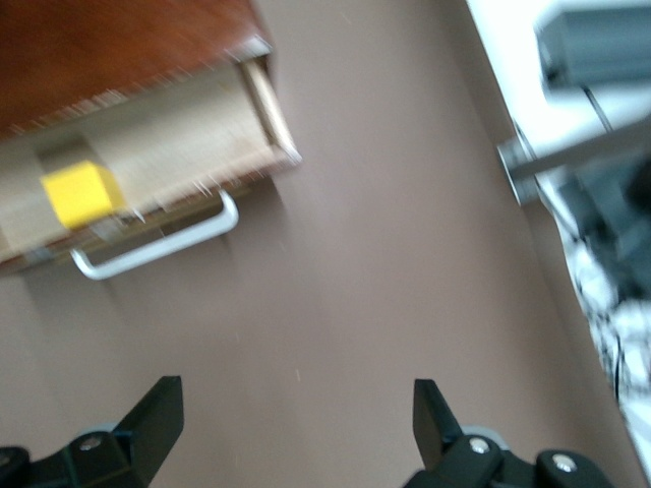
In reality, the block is 2.5 inches wide.
